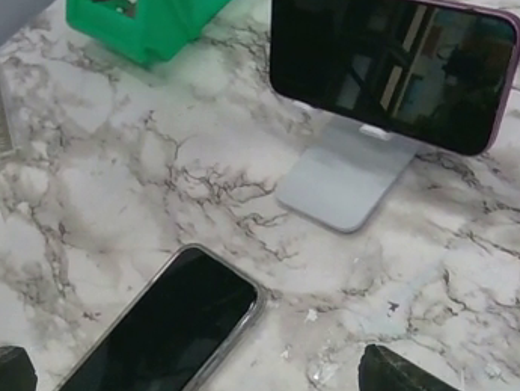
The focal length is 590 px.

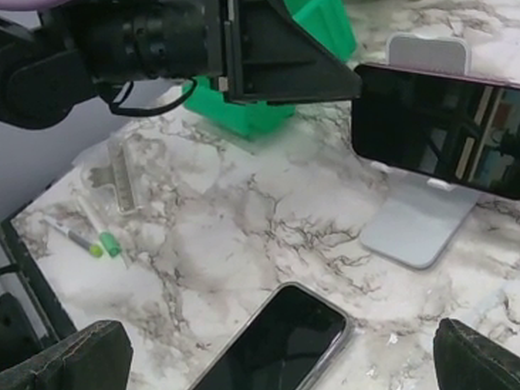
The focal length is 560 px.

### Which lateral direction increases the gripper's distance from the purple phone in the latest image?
left

